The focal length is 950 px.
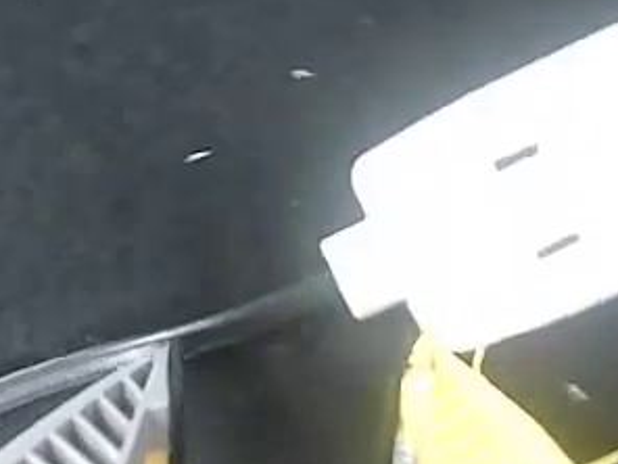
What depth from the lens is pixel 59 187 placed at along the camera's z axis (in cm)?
13.3

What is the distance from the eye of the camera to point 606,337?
0.438ft

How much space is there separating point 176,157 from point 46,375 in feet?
0.118

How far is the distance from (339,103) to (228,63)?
0.054 feet

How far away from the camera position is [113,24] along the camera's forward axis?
133mm

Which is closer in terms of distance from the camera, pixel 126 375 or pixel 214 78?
pixel 126 375

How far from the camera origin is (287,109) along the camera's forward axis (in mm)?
133

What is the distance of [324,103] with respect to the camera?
0.436ft

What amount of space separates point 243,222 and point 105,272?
0.021 meters

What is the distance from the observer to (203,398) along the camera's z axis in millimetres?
134

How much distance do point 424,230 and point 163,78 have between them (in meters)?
0.043

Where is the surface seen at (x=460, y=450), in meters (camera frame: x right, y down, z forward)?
(0.016, 0.023, 0.103)

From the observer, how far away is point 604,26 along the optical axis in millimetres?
132

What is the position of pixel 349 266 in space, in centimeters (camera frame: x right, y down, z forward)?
(0.5, 0.5, 12.5)

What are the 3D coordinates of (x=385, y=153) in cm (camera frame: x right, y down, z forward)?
(1.0, -1.0, 12.1)

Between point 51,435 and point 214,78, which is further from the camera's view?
point 214,78

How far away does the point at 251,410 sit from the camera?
134mm

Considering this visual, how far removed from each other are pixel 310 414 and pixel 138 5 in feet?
0.204

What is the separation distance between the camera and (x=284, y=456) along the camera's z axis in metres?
0.134

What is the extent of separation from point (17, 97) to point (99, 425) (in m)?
0.051
